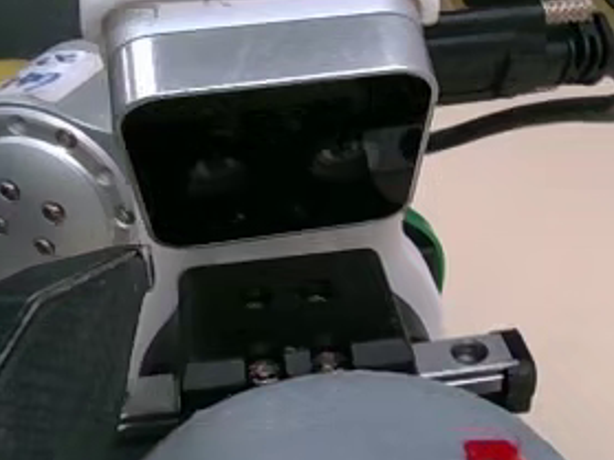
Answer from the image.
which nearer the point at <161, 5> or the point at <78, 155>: point at <161, 5>
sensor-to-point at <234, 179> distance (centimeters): 13
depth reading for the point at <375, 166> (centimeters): 13
